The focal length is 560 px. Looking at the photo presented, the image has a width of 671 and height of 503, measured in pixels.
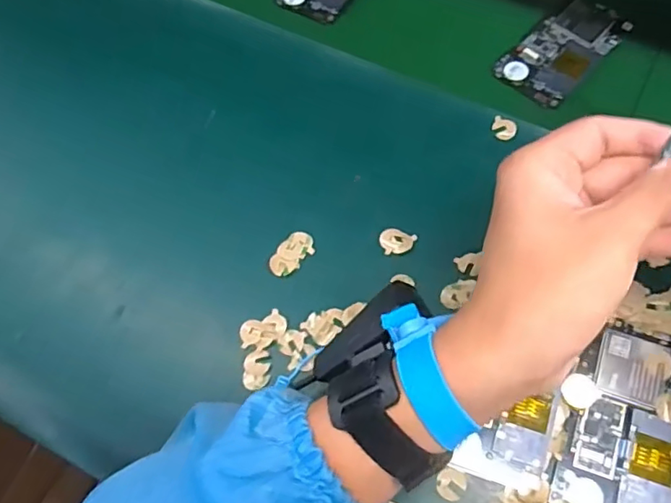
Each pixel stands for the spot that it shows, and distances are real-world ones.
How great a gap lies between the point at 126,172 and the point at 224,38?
0.143m

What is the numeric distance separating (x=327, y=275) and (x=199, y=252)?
0.098 meters

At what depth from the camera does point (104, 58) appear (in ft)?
1.665

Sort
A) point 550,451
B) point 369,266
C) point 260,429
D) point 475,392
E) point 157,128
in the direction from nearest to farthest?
point 475,392 < point 260,429 < point 550,451 < point 369,266 < point 157,128

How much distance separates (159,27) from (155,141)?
0.115 meters

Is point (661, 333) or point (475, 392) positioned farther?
point (661, 333)

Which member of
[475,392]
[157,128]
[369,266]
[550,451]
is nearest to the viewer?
[475,392]

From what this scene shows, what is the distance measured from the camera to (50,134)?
0.482m

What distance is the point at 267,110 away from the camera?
462 millimetres

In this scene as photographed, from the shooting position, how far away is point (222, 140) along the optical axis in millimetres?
461

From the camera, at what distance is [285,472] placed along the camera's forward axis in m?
0.263

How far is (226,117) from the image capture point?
467 millimetres

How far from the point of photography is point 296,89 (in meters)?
0.463

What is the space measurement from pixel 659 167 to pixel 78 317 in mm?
378

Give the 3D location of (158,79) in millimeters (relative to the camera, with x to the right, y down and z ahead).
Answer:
(-147, -145, 491)

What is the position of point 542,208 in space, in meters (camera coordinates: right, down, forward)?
(0.091, -0.019, 0.238)

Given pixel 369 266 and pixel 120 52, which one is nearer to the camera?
pixel 369 266

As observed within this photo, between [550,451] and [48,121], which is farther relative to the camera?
[48,121]

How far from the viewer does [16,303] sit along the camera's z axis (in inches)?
16.68

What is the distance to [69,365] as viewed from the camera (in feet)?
1.304

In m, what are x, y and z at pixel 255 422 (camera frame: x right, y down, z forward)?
(-0.038, 0.083, 0.280)

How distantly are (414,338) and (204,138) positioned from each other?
0.274 metres

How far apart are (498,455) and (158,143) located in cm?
34.6
